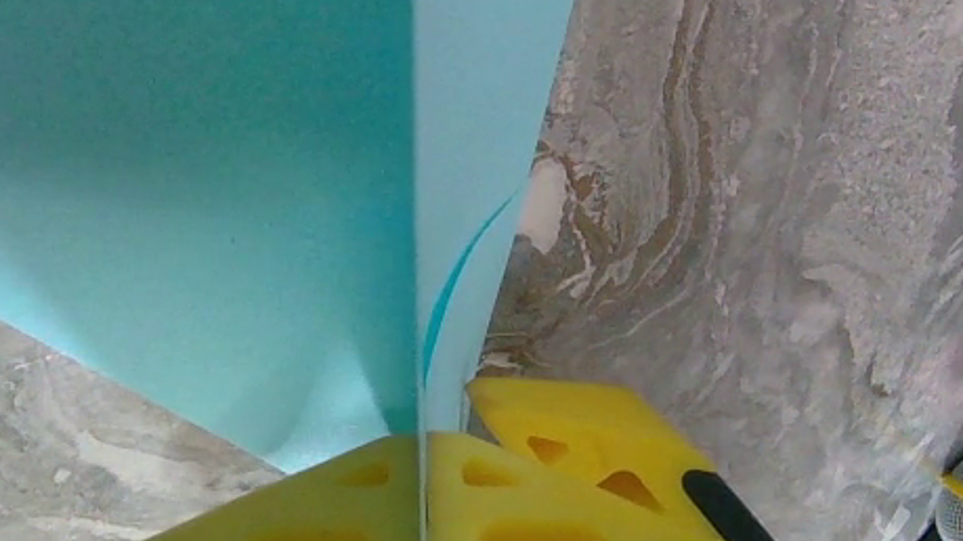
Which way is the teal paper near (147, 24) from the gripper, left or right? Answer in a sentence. The teal paper near (147, 24) lies to the gripper's left.
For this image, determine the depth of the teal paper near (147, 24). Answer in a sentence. The depth of the teal paper near (147, 24) is 10 centimeters.
